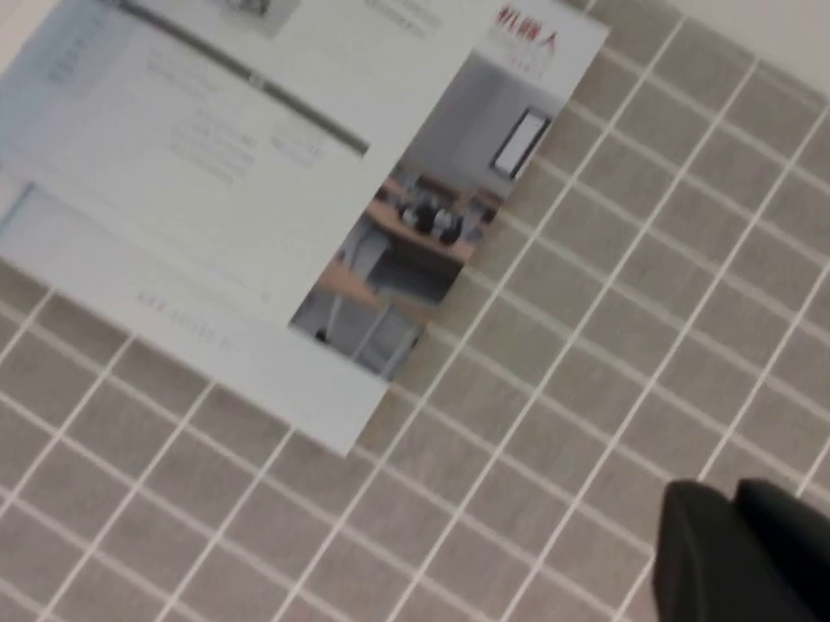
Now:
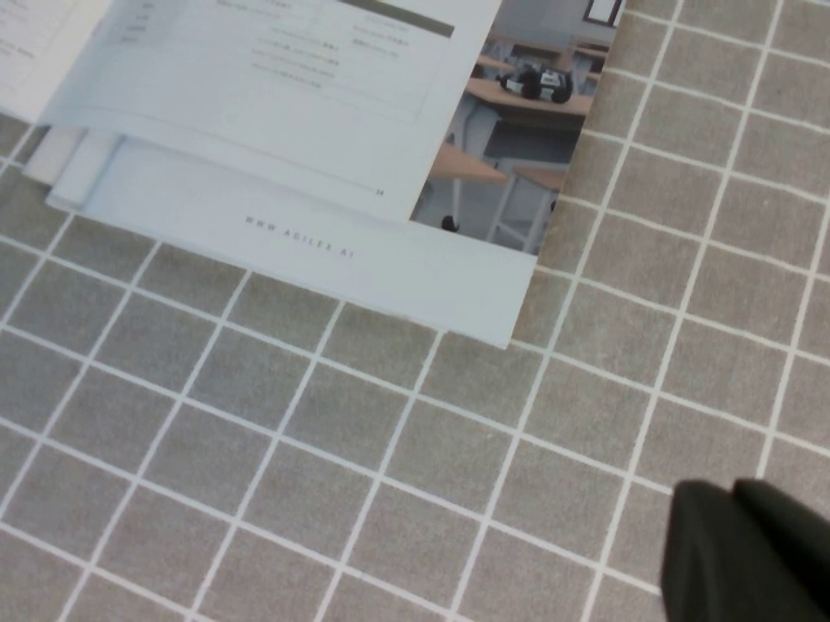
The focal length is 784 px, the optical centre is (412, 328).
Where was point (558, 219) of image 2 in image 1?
[421, 346]
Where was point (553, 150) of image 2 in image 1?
[428, 289]
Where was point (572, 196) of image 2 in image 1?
[440, 326]
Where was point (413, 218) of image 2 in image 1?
[291, 323]
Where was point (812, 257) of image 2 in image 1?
[618, 428]
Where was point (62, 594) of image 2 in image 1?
out of view
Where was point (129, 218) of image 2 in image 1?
[32, 261]
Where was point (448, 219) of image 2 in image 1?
[322, 331]
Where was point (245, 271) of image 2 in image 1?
[130, 334]
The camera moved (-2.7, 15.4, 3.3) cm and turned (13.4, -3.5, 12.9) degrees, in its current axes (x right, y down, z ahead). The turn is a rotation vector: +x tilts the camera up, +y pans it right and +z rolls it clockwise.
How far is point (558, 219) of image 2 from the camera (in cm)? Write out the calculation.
Same point in image 1: (421, 346)
Lens distortion: small
With the camera's turn undone = (421, 346) rotated by (-13.4, 3.5, -12.9) degrees = (495, 525)
Shift in y = 525 − 219 = 306 px
Pixels from centre = 525 − 328 = 197 px
Depth = (focal length × move down − pixels from centre × move ahead) / shift = (784 × 15.4 − 197 × 3.3) / 306 = (12073.6 − 650.1) / 306 = 11423.5 / 306 = 37.3 cm
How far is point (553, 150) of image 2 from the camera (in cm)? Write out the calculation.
Same point in image 1: (428, 289)
Lens distortion: small
With the camera's turn undone = (428, 289) rotated by (-13.4, 3.5, -12.9) degrees = (488, 465)
Shift in y = 465 − 150 = 315 px
Pixels from centre = 465 − 328 = 137 px
Depth = (focal length × move down − pixels from centre × move ahead) / shift = (784 × 15.4 − 137 × 3.3) / 315 = (12073.6 − 452.1) / 315 = 11621.5 / 315 = 36.9 cm
